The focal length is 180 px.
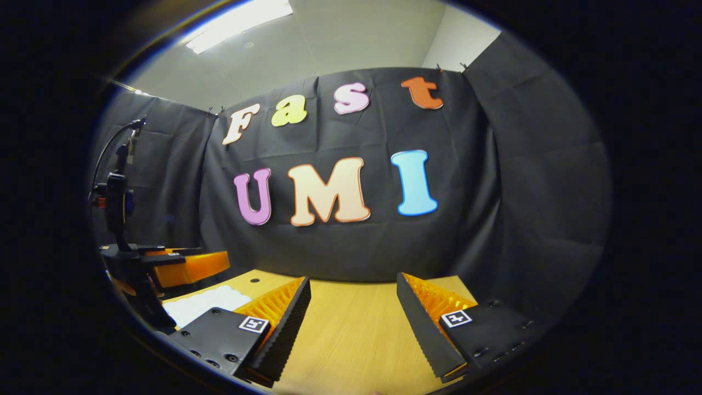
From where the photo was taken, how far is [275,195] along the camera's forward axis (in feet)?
2.75

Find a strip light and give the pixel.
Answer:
[241,24]

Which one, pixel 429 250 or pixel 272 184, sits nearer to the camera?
pixel 429 250

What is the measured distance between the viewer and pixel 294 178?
0.82 meters

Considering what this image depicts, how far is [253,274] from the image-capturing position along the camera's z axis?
0.83 m

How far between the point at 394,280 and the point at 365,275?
5.39 inches

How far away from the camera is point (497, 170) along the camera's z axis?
2.105 feet

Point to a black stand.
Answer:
(118, 203)

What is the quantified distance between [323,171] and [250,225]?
541mm

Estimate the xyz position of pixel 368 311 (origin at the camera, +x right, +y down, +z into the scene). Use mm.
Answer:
(58, 439, 506)

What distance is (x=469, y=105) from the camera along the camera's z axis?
0.69 metres

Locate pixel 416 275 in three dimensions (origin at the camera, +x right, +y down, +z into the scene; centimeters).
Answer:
(29.5, 38.2, 69.8)

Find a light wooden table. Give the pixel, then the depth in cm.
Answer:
(351, 329), 40.9 cm

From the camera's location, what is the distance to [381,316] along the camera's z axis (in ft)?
1.53

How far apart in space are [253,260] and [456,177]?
1.19m

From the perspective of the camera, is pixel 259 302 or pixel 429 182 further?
pixel 429 182

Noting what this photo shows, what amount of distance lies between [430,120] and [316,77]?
0.79 metres

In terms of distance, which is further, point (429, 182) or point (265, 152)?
point (265, 152)

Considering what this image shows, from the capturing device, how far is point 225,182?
92.5 cm

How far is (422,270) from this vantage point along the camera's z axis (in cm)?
69.5
